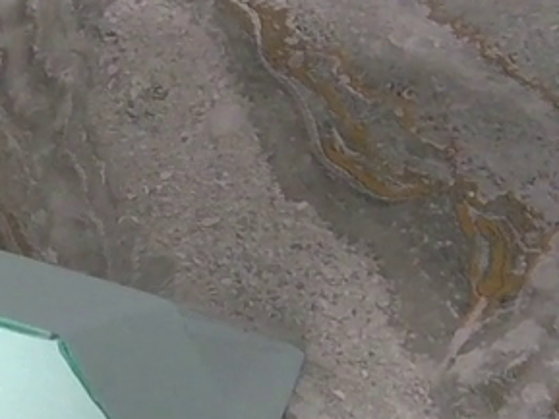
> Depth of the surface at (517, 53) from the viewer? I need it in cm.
Around 23.7cm
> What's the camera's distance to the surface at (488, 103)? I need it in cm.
Around 23.5cm
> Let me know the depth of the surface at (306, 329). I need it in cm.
Around 22.8cm
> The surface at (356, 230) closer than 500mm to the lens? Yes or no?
Yes
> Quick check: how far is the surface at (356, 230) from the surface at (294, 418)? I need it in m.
Around 0.059m
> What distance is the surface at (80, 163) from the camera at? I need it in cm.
Around 25.9cm
